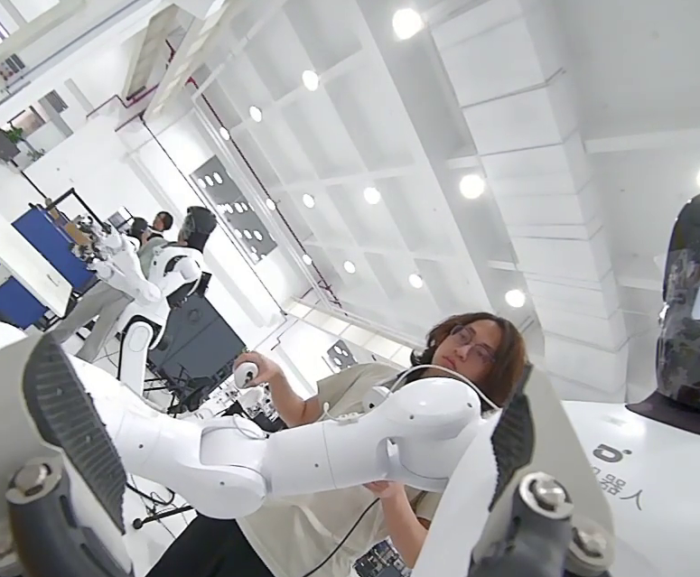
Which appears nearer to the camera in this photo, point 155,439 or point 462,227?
point 155,439

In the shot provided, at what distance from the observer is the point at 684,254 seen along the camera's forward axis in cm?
45.4

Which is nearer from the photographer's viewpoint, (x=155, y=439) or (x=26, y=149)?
(x=155, y=439)

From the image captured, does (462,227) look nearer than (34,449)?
No

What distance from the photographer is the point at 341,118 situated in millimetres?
5797

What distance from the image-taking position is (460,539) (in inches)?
13.72

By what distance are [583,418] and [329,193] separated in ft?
21.87

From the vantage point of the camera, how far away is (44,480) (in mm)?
66

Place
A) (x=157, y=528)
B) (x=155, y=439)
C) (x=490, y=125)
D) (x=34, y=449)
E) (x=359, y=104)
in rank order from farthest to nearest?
(x=359, y=104), (x=490, y=125), (x=157, y=528), (x=155, y=439), (x=34, y=449)

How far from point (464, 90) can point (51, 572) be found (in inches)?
192.96

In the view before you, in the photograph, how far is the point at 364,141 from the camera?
5.83 m

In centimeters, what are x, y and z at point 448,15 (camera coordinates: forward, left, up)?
(425.3, -87.3, 244.1)

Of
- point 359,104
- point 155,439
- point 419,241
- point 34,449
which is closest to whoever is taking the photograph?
point 34,449

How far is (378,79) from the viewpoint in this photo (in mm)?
5036

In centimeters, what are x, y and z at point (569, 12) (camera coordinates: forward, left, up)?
(361.3, -164.8, 207.9)

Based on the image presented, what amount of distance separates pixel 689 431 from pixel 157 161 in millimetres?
7383

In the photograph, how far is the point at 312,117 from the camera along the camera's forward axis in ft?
20.29

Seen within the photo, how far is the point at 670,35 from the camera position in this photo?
10.640ft

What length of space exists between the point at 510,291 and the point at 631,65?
9.766ft

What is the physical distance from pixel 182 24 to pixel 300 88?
2.47 metres

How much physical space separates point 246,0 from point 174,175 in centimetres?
256.1

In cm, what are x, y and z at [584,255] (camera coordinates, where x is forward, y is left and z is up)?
(470.5, -237.3, 31.7)

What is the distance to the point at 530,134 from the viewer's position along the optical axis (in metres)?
4.31
